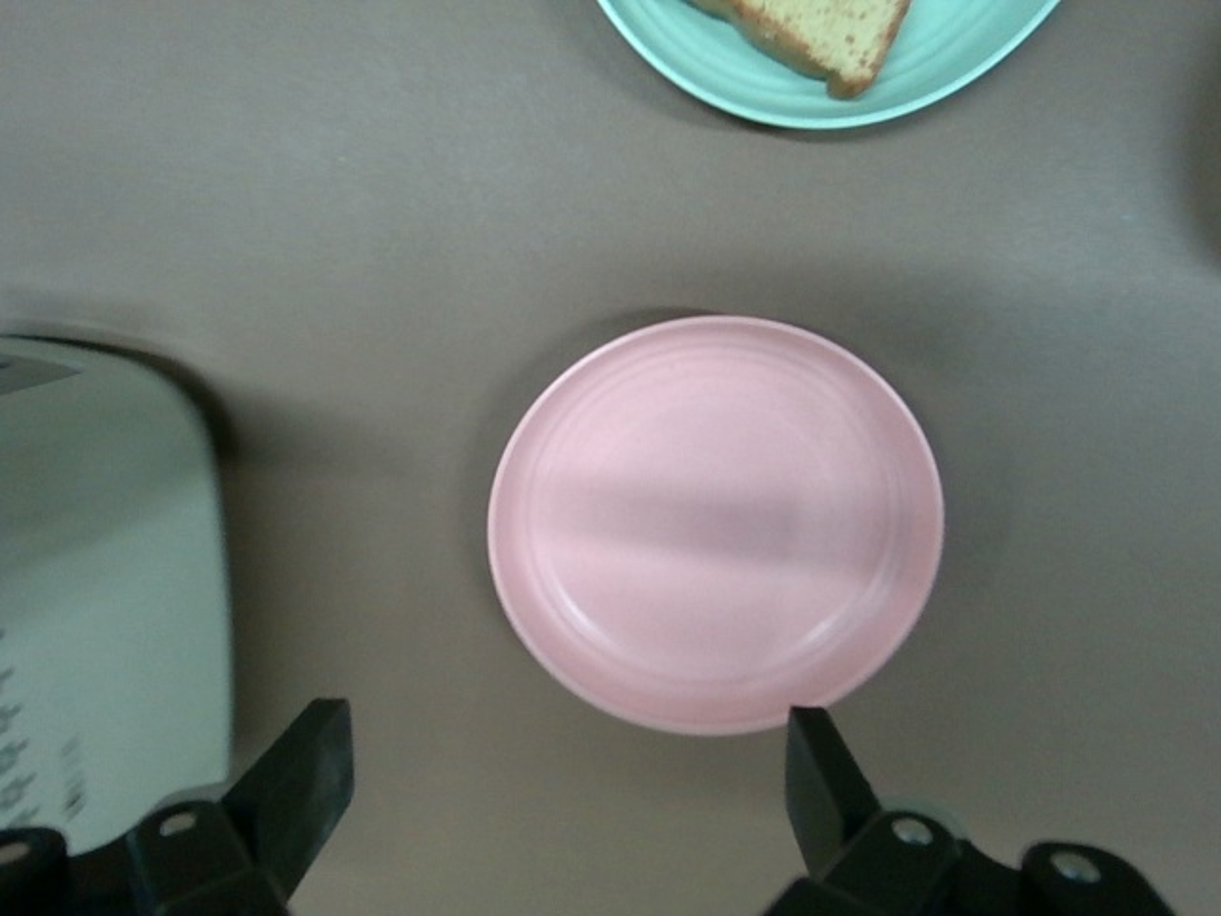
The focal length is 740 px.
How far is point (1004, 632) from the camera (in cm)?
36.2
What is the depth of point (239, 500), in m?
0.35
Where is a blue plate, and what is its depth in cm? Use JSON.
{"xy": [951, 39], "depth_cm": 27.6}
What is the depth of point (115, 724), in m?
0.28
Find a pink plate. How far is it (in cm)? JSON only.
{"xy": [714, 520], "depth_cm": 34.9}
